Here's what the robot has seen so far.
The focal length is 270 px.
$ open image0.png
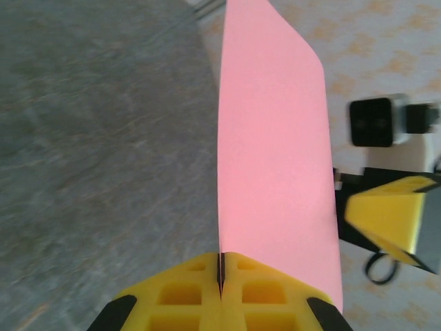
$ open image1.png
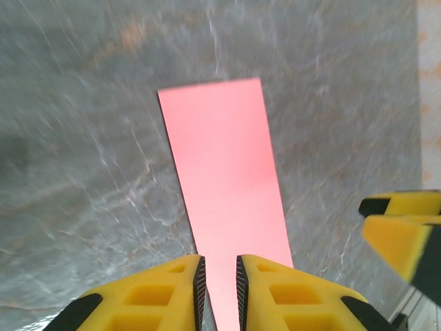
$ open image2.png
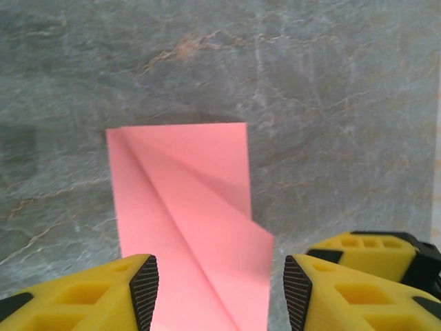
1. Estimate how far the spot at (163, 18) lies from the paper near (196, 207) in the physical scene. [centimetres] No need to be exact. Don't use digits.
Eleven centimetres
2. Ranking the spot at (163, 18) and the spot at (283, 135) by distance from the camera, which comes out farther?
The spot at (283, 135)
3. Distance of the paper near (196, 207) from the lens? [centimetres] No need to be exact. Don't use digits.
Seventeen centimetres
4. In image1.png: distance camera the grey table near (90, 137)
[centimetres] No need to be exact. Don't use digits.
Fourteen centimetres
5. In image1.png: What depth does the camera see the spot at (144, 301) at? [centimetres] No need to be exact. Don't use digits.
Seven centimetres
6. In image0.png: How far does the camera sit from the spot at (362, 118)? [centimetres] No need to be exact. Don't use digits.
Twenty-four centimetres
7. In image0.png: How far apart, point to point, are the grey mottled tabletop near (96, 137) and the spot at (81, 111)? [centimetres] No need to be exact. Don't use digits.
Three centimetres
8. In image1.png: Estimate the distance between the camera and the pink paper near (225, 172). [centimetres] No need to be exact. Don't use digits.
Twenty centimetres
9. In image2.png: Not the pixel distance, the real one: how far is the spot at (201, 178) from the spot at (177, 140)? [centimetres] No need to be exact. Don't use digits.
Three centimetres
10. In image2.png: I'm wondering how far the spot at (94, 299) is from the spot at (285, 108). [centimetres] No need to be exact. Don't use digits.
Nineteen centimetres
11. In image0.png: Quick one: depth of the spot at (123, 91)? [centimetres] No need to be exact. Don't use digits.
Thirty-nine centimetres
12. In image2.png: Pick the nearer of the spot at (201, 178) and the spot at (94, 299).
The spot at (94, 299)
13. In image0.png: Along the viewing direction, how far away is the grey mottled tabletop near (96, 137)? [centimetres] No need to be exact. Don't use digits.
Thirty-three centimetres
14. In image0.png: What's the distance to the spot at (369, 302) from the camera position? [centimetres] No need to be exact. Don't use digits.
Sixty-five centimetres
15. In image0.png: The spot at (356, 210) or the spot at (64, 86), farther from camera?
The spot at (64, 86)
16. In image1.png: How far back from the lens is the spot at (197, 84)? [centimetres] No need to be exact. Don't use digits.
Eighteen centimetres
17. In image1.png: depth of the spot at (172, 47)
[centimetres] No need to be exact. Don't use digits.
Seventeen centimetres
